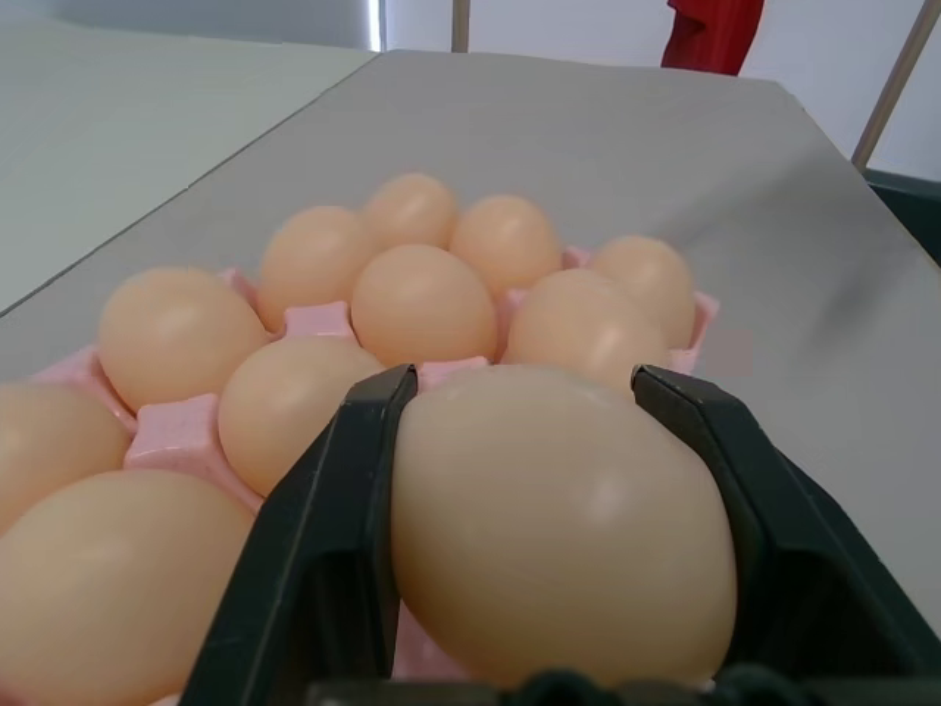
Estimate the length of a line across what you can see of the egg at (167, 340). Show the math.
Real span ≈ 3.7 cm
Opposite edges: (118, 390), (224, 284)
Span in the image = √((224 - 118)² + (390 - 284)²) = 150 px
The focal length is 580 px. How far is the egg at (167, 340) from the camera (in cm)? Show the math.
Depth = focal length × real span / span in the image = 580 × 3.7 / 150 = 14.3 cm
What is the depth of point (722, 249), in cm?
26.9
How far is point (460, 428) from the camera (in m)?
0.073
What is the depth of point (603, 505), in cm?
6.4
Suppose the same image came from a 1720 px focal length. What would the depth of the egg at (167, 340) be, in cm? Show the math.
Depth = focal length × real span / span in the image = 1720 × 3.7 / 150 = 42.4 cm
